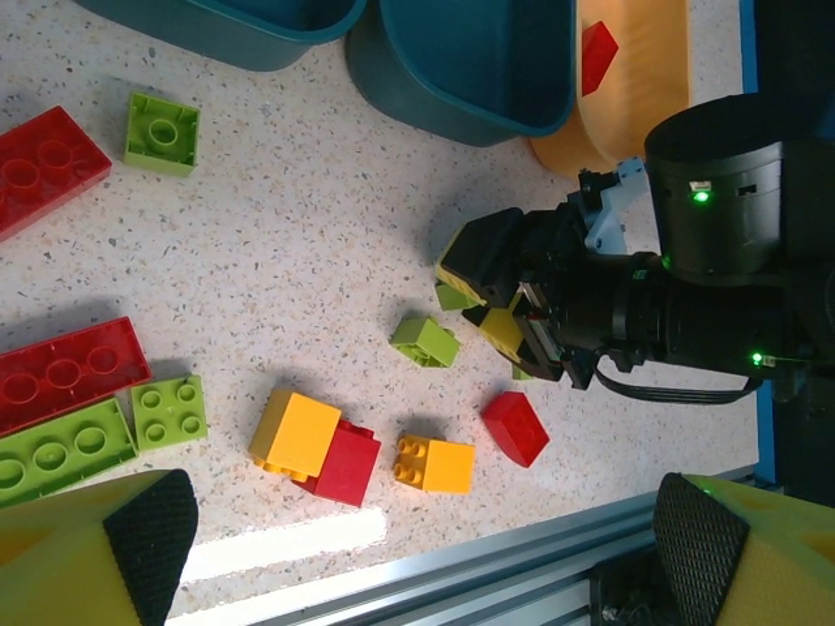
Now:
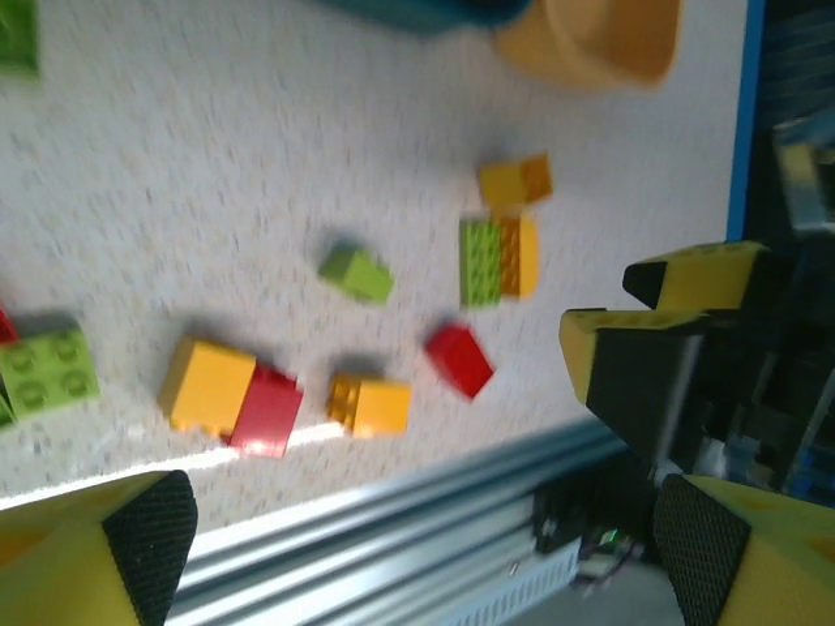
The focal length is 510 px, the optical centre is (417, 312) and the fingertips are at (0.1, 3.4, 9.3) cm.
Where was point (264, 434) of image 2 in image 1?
[344, 485]
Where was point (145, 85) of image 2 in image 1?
[261, 178]
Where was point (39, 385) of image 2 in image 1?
[162, 422]
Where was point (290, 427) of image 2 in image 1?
[367, 477]
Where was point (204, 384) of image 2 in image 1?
[297, 429]
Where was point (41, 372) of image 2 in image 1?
[165, 411]
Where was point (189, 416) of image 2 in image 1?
[282, 461]
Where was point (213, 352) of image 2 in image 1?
[306, 400]
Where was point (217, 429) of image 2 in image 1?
[304, 477]
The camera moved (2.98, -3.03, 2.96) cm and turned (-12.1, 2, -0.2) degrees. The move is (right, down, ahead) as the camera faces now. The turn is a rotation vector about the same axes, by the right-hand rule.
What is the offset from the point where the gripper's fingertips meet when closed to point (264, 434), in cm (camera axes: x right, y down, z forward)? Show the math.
In image 1: (344, 485)
Lens distortion: small
Without the rotation = (344, 485) rotated by (12.1, -2, 0.2) degrees = (329, 372)
Disparity in x = 329 - 264 = 65 px
Pixels from centre = 329 - 417 = -88 px
Depth = (focal length * move right - pixels from centre * move ahead) / disparity = (510 * 2.98 - (-88) * 2.96) / 65 = (1519.8 - (-260.48)) / 65 = 1780.28 / 65 = 27.4 cm
Right of the camera = (x - centre x) * depth / focal length = (264 - 417) * 27.4 / 510 = -8.2 cm
Down from the camera = (y - centre y) * depth / focal length = (434 - 312) * 27.4 / 510 = 6.6 cm
Offset = (right, down, depth) - fingertips = (-8.2, 6.6, 27.4) - (0.1, 3.4, 9.3) = (-8.3, 3.2, 18.1) cm
Between the fingers? no
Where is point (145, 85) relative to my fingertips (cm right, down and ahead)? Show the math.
In image 1: (261, 178)
Lens distortion: small
Without the rotation = (261, 178) rotated by (12.1, -2, 0.2) degrees = (228, 51)
Disparity in x = 228 - 145 = 83 px
Pixels from centre = 228 - 417 = -189 px
Depth = (focal length * move right - pixels from centre * move ahead) / disparity = (510 * 2.98 - (-189) * 2.96) / 83 = (1519.8 - (-559.44)) / 83 = 2079.24 / 83 = 25.1 cm
Right of the camera: about -13.6 cm
Down from the camera: about -11.3 cm
Offset = (right, down, depth) - fingertips = (-13.6, -11.3, 25.1) - (0.1, 3.4, 9.3) = (-13.7, -14.7, 15.8) cm
Between the fingers? no
